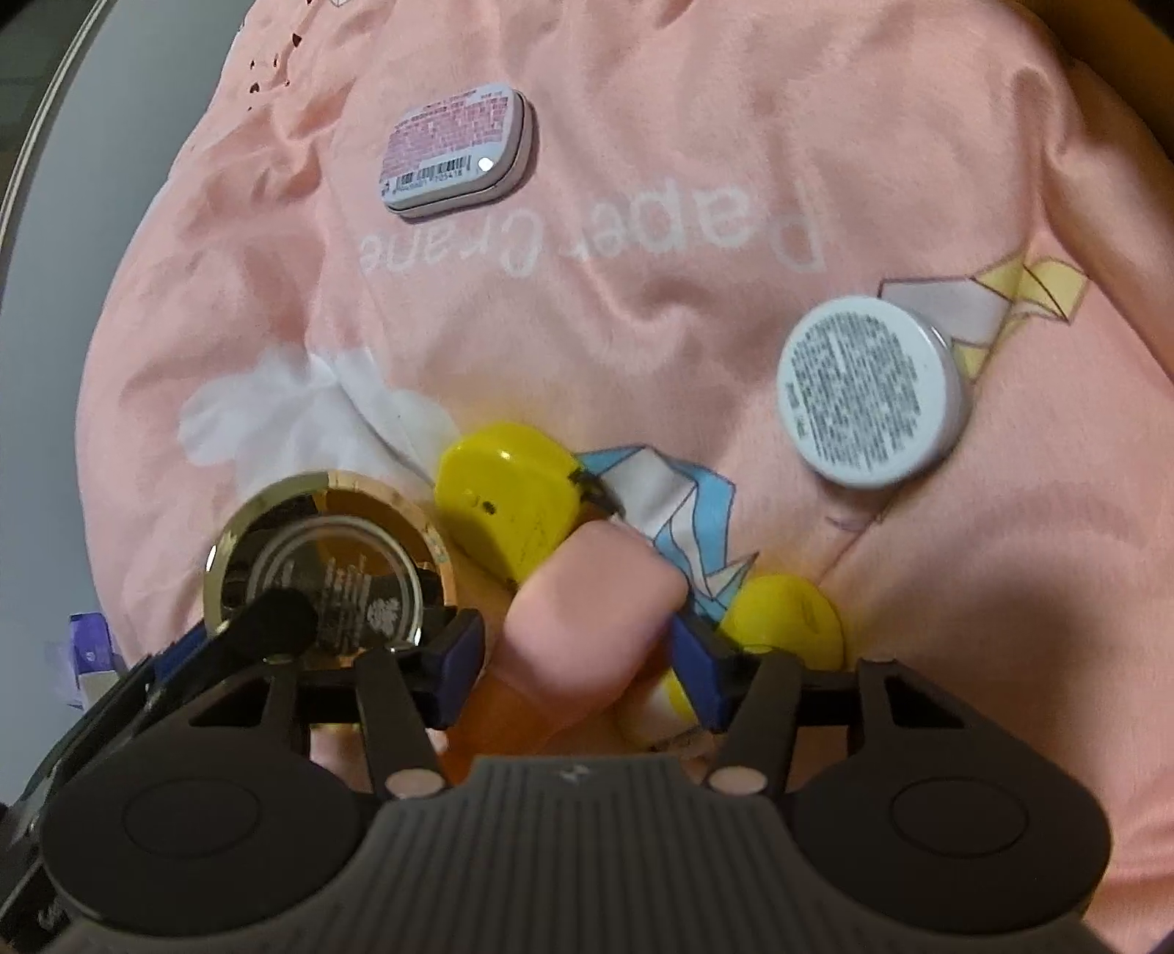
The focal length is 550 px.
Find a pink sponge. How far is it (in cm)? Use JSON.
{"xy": [593, 610], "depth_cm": 13.7}
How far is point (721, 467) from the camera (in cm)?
14.5
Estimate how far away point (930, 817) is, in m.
0.043
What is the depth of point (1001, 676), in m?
0.094
